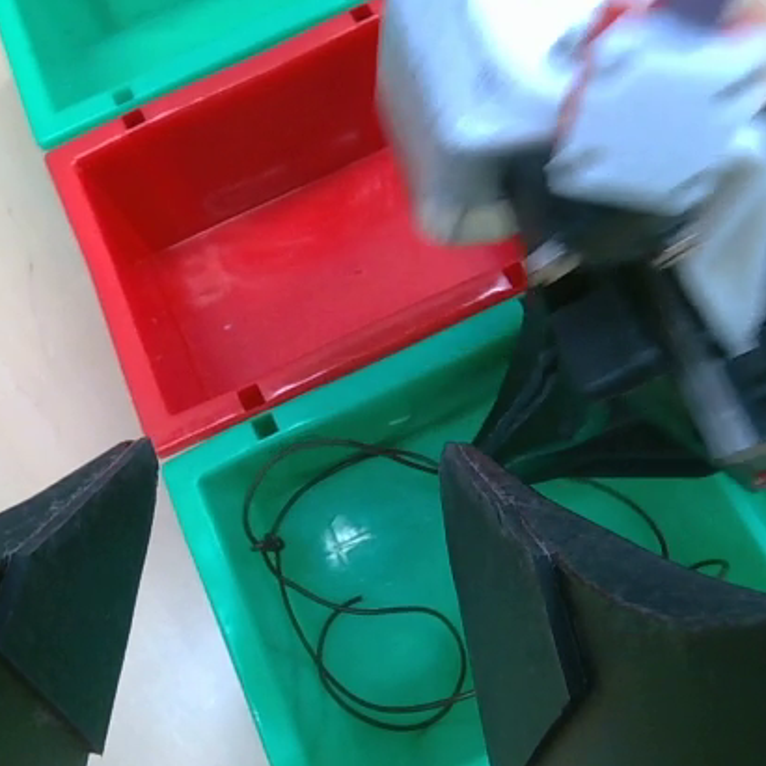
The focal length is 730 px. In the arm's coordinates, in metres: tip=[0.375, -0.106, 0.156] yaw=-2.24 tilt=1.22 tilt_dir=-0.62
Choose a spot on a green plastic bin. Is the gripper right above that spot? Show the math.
Green plastic bin: at (118, 10)
Where the gripper would land: (359, 533)
Gap right in the picture: about -0.101 m
Gap up in the picture: about 0.230 m
Picture right, in the arm's axes = (cos(yaw), sin(yaw)) = (cos(-2.24), sin(-2.24)) = (-0.620, -0.784)
Picture up, in the arm's axes = (-sin(yaw), cos(yaw)) = (0.784, -0.620)
Move = gap right * picture right + gap up * picture up = -0.101 * (-0.620, -0.784) + 0.230 * (0.784, -0.620) = (0.243, -0.063) m
Target = tip + move = (0.375, -0.106) + (0.243, -0.063) = (0.618, -0.169) m
Length of the move = sqrt(0.243^2 + (-0.063)^2) = 0.251 m
Lined up (within 0.02 m)? 0.251 >= 0.02, so no
